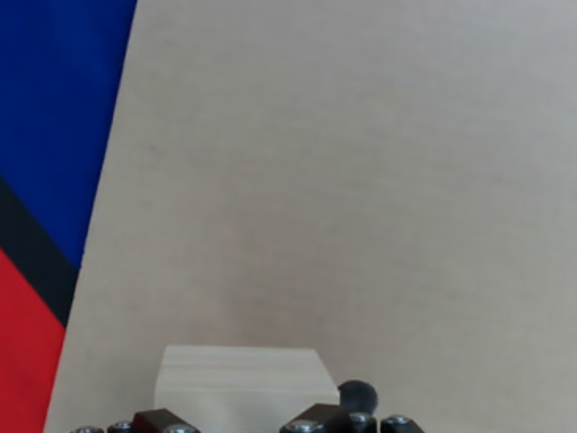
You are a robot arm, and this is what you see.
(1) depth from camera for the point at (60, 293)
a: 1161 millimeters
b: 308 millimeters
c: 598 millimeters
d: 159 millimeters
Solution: b
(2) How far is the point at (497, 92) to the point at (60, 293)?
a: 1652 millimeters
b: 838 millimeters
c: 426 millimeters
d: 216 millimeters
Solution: d
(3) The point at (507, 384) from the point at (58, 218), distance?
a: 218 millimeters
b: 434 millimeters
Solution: a
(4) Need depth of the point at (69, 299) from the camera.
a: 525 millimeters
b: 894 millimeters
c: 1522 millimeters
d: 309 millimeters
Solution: d
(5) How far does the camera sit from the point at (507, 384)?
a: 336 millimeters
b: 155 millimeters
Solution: a
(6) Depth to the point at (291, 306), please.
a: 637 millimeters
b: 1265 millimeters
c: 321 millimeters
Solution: c
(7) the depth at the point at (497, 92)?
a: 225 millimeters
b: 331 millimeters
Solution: b
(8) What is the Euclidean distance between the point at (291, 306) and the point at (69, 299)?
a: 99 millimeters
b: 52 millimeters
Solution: a
